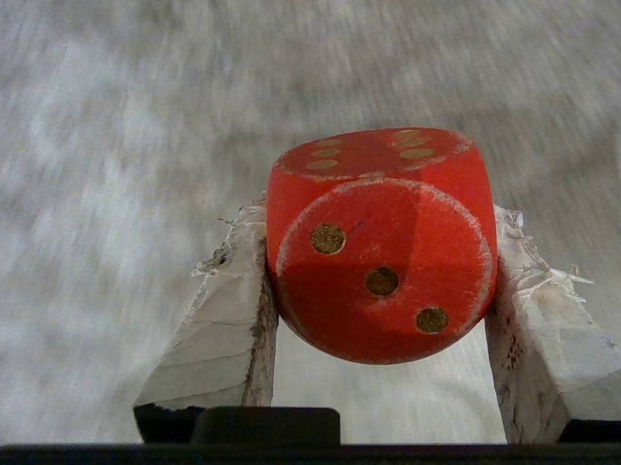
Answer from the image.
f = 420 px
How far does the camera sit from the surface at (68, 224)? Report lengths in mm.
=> It's about 166 millimeters away.
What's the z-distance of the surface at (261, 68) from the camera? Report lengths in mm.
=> Looks like 133 millimeters.
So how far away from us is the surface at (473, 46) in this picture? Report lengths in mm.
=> Close to 122 millimeters.
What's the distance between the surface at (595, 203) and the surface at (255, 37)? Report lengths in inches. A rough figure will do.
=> It comes to 5 inches.
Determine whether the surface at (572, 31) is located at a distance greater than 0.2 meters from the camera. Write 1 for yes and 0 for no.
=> 0
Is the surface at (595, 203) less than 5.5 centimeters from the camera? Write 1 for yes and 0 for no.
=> 0
